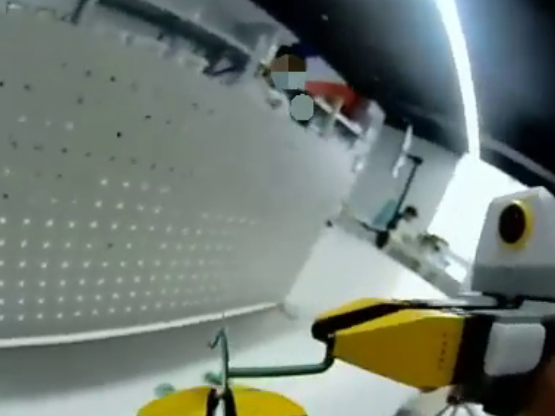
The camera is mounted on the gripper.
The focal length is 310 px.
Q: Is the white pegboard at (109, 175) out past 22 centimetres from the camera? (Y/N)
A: Y
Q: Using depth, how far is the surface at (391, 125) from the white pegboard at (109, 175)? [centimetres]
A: 558.0 centimetres
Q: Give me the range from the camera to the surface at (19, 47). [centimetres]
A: 16.5 centimetres
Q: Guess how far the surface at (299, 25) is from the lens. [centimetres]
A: 334.3 centimetres
